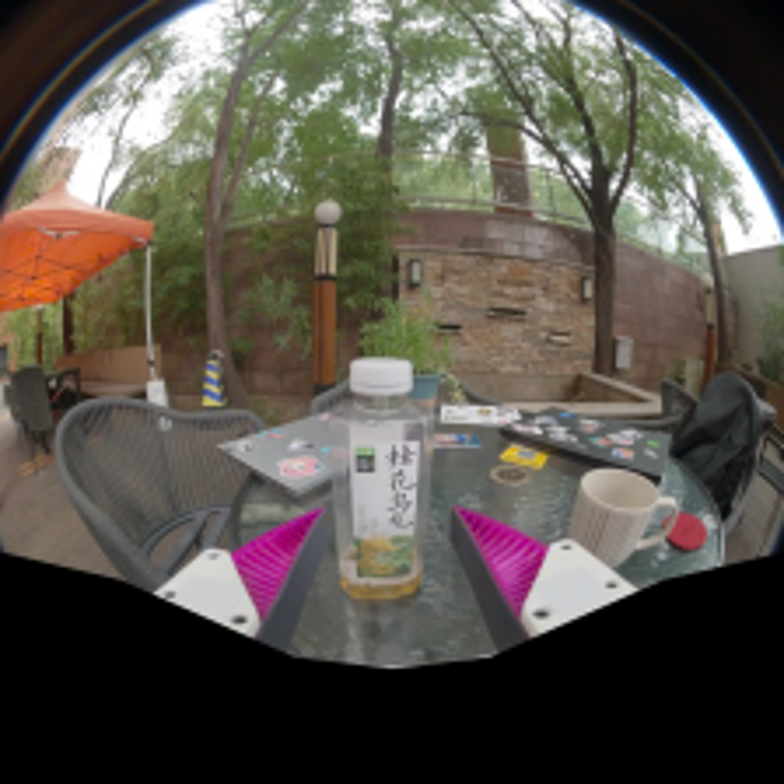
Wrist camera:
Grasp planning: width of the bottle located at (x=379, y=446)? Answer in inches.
2.5 inches
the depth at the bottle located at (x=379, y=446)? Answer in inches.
7.4 inches
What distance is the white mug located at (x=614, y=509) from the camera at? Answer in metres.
0.187 metres
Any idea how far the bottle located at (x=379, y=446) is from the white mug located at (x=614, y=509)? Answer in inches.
7.9 inches
